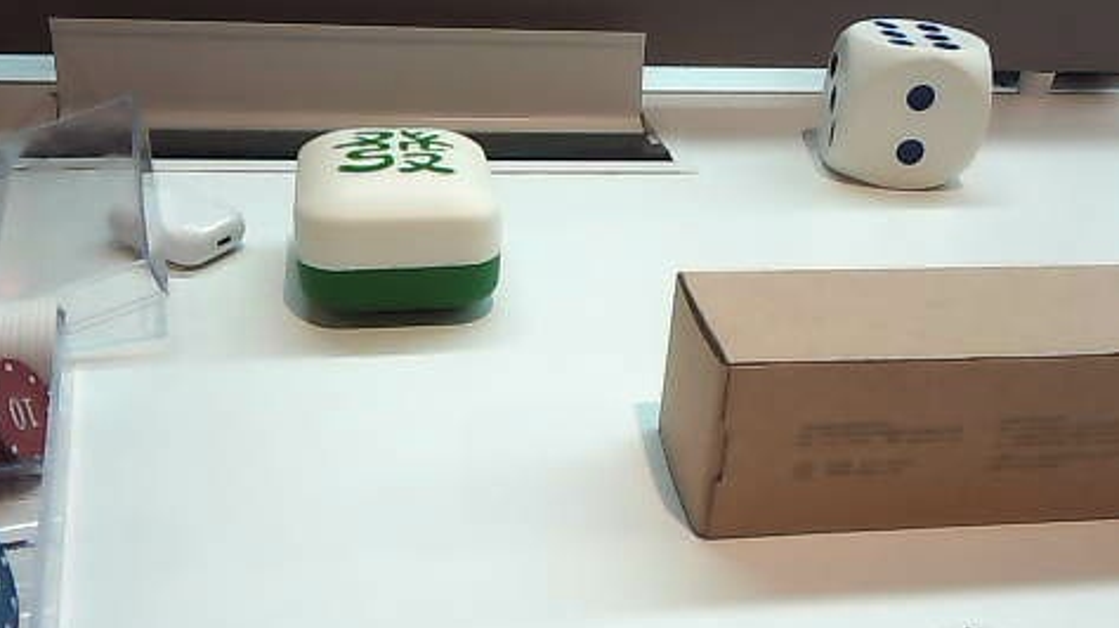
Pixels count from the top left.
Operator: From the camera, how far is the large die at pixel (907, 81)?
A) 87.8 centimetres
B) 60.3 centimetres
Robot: B
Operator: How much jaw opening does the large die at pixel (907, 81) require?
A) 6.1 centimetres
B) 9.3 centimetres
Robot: B
